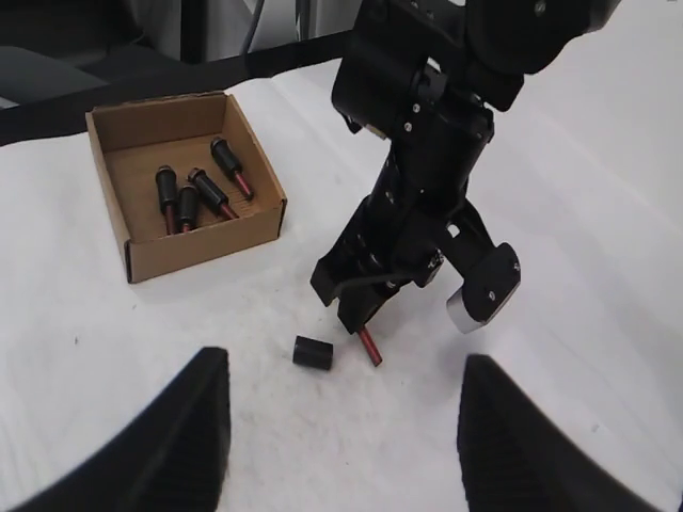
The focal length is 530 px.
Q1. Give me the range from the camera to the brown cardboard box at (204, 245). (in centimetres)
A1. 40.7 centimetres

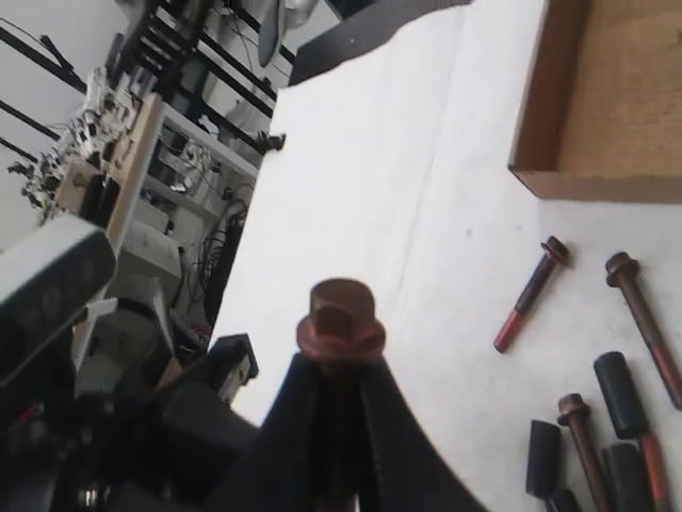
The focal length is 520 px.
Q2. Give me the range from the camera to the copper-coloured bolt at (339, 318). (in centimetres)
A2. 11.9 centimetres

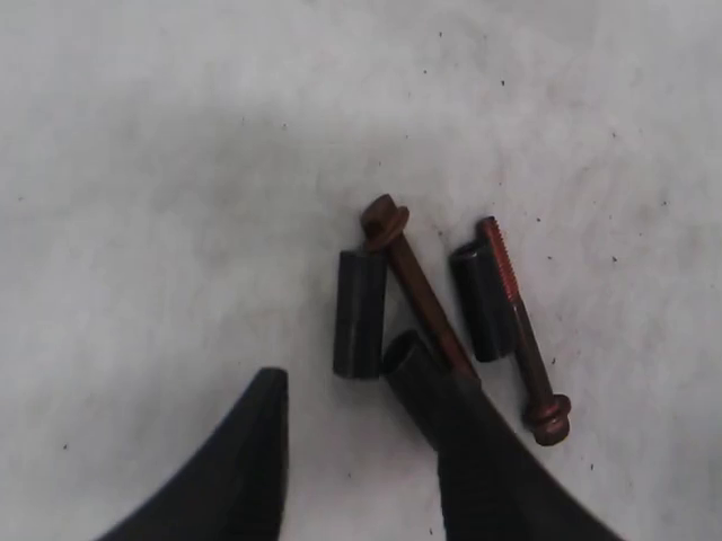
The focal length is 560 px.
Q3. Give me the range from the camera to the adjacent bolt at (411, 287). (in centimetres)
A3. 17.1 centimetres

